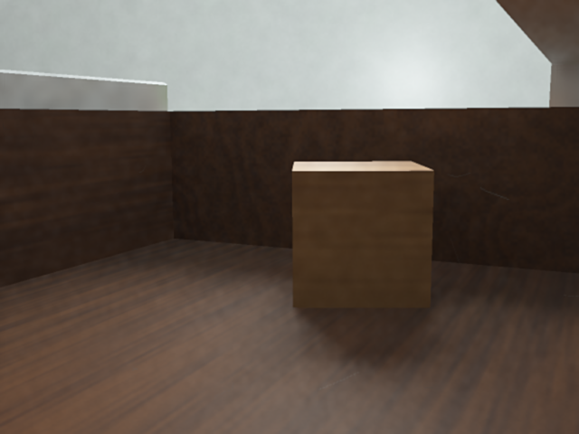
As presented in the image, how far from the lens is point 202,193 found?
10.97 inches

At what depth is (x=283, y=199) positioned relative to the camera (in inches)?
10.35

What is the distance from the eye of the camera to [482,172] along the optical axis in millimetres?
229

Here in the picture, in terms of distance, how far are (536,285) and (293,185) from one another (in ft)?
0.283

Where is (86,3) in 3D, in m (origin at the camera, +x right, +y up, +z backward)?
(-0.869, 0.915, -2.813)

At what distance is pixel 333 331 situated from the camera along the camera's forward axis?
161 mm

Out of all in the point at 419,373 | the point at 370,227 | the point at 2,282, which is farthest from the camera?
the point at 2,282

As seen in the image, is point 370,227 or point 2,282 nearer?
point 370,227

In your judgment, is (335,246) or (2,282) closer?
(335,246)

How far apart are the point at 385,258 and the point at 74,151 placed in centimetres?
11.9

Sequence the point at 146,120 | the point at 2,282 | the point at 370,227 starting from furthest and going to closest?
1. the point at 146,120
2. the point at 2,282
3. the point at 370,227

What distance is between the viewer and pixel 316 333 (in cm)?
16.0

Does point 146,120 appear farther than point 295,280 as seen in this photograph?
Yes

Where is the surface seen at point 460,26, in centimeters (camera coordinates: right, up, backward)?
(65.8, 73.1, -252.5)

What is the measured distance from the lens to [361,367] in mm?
138

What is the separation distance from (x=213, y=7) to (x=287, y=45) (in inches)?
13.77

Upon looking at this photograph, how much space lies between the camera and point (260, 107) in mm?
2728

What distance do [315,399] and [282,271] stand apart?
0.104m

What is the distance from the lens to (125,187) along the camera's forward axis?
0.256m

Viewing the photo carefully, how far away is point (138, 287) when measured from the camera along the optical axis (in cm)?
20.5

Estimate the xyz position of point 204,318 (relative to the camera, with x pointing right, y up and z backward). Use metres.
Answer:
(-0.022, -0.027, -0.172)

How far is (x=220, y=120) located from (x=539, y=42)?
0.143 metres

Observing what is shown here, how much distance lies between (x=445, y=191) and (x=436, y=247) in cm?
2.1
